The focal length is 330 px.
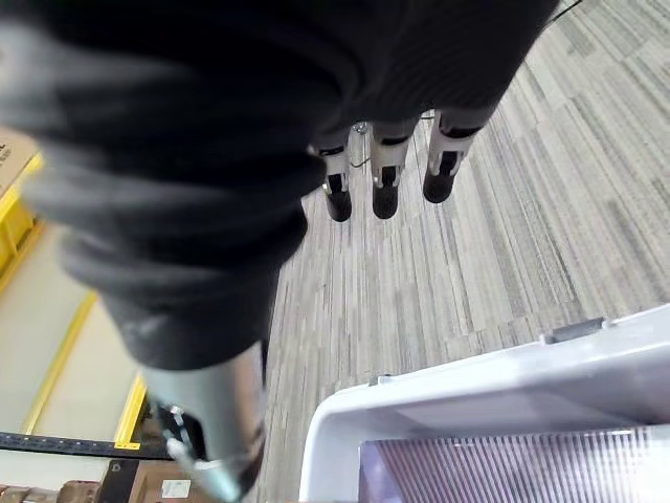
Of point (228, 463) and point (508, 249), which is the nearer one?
point (228, 463)

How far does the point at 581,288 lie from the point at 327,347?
74.2 cm

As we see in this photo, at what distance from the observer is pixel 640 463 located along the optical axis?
0.496 ft

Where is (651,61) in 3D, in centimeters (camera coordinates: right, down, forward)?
(70.6, -43.5, 68.3)

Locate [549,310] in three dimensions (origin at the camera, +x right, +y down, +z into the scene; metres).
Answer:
(0.456, 0.087, 0.658)

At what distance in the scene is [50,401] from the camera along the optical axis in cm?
132.8

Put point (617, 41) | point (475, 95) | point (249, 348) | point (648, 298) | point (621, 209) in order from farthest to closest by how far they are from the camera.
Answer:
point (617, 41) → point (621, 209) → point (648, 298) → point (475, 95) → point (249, 348)

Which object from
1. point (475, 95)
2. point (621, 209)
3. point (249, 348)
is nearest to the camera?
point (249, 348)

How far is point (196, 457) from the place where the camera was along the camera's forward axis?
0.213ft

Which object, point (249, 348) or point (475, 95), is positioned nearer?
point (249, 348)

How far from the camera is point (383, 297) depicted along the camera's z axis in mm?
1036

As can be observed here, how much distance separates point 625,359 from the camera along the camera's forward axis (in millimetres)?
135

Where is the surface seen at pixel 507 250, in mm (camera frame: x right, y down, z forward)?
(442, -37, 779)

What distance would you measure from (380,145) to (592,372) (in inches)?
5.28

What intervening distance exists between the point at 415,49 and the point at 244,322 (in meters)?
0.064

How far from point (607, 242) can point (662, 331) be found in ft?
2.137

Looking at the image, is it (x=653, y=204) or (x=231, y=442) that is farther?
(x=653, y=204)

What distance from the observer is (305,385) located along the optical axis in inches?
45.77

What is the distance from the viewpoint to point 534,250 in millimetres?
730

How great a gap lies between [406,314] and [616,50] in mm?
793

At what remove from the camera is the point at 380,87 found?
75 millimetres

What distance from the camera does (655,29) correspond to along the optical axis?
0.695 meters

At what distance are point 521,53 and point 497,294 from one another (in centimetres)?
77.7
